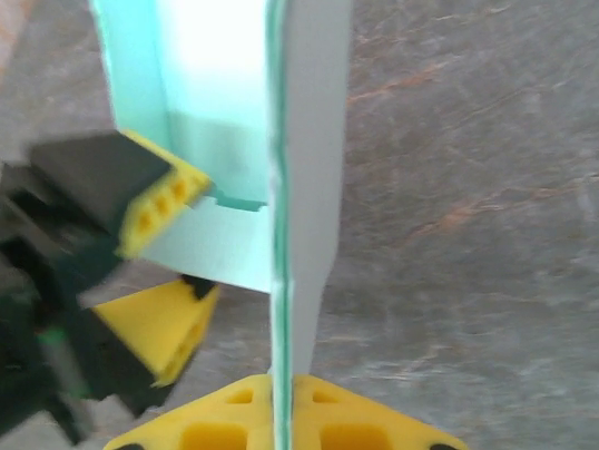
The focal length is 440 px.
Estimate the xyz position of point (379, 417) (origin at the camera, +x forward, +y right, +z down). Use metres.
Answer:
(0.071, 0.013, 0.032)

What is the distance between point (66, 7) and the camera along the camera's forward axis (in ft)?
1.690

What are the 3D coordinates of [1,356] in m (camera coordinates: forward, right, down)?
(0.137, -0.097, 0.043)

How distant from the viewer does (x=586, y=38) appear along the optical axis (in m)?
0.251

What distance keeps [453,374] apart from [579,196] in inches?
4.36

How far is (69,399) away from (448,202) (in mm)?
209

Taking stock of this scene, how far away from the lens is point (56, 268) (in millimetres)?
125

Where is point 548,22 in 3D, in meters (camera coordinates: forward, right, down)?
(0.264, 0.148, -0.120)

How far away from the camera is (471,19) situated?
0.285 m

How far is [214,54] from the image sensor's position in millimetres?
201

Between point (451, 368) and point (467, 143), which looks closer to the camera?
point (451, 368)

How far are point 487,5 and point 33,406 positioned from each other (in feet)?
1.072

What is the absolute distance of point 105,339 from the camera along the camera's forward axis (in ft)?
0.674

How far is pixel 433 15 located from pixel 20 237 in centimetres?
28.3

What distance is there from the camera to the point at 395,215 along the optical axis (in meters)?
0.259

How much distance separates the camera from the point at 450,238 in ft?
0.795

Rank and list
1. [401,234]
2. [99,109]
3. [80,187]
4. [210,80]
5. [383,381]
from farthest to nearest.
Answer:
[99,109] > [401,234] > [383,381] > [210,80] > [80,187]

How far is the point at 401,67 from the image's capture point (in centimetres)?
29.4

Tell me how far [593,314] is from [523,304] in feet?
0.095

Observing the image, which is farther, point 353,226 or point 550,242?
point 353,226

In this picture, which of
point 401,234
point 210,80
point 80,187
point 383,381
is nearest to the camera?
point 80,187

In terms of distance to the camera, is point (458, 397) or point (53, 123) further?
point (53, 123)

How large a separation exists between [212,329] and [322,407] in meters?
0.219
